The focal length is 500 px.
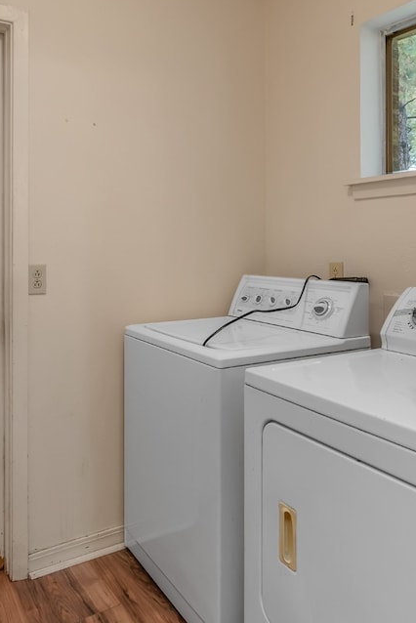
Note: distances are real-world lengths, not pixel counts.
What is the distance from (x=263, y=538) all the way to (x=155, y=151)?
142 cm

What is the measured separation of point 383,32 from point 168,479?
1805 mm

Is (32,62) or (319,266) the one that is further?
(319,266)

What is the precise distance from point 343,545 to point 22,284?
1245mm

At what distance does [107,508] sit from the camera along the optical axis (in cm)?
199

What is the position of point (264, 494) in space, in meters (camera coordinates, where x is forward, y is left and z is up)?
(1.26, -0.13, -0.43)

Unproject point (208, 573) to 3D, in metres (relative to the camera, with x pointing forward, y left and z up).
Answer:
(1.49, 0.00, -0.72)

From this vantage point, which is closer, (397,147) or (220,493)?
(220,493)

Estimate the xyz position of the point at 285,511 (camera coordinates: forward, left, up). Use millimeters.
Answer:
(1183, -169, -438)

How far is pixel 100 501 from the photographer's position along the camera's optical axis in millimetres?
1972

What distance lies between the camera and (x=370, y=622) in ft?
3.24

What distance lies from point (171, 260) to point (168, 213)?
195 millimetres

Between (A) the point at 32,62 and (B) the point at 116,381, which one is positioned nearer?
(A) the point at 32,62

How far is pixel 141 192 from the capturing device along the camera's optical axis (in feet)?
6.39

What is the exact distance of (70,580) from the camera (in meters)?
1.82

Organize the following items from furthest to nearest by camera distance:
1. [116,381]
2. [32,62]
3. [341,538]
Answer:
1. [116,381]
2. [32,62]
3. [341,538]

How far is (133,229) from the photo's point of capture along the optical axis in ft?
6.38

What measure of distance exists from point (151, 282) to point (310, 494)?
1121mm

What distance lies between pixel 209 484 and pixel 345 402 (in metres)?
0.59

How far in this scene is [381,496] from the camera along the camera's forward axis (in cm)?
95

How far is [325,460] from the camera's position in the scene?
1.05m

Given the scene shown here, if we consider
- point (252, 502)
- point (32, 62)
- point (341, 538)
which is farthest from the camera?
point (32, 62)

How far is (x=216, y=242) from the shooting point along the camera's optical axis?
2.18 metres
